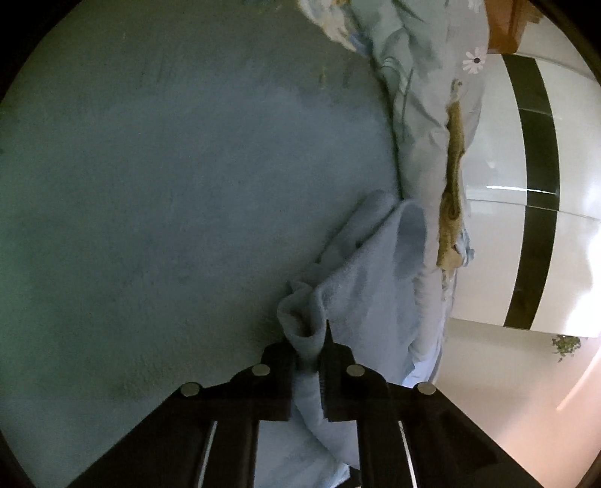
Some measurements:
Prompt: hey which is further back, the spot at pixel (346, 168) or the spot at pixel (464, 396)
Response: spot at pixel (464, 396)

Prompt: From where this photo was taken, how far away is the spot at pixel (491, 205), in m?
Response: 1.12

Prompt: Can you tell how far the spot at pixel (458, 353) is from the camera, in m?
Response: 2.04

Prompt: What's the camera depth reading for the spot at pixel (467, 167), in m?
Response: 1.11

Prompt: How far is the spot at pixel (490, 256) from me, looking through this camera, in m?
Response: 1.25

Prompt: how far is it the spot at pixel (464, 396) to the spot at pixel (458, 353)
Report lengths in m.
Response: 0.56

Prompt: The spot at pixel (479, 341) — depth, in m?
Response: 1.84

